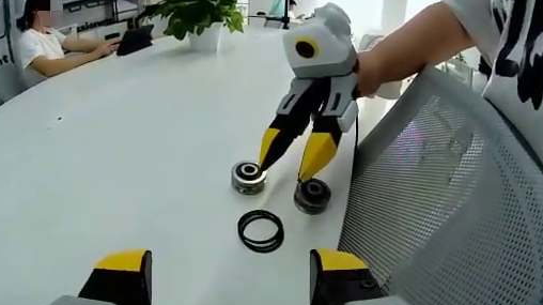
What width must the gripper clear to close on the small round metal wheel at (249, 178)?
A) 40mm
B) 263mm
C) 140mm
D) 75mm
A
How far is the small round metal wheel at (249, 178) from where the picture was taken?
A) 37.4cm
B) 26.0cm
B
